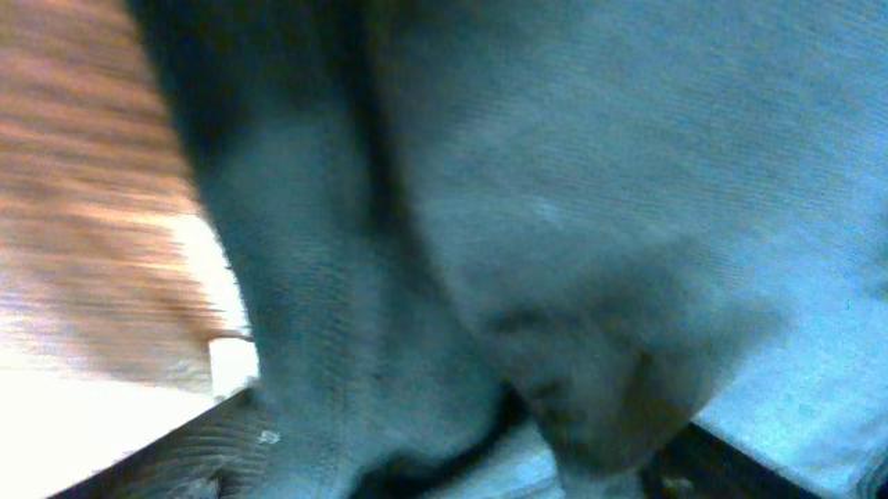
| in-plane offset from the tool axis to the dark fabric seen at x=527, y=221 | 0.016 m right / 0.040 m up |
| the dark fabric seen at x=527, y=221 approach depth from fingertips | 0.008 m |
